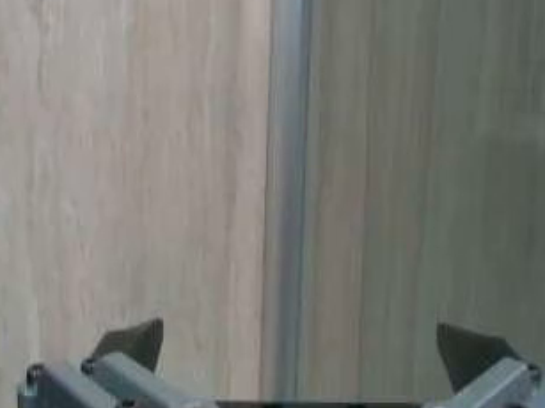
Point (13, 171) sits 42.9 cm from the camera.
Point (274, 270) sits 75.3 cm from the camera.
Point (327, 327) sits 75.9 cm from the camera.
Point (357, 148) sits 70.8 cm from the camera.
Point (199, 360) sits 66.9 cm from the camera.
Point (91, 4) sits 46.9 cm from the camera.
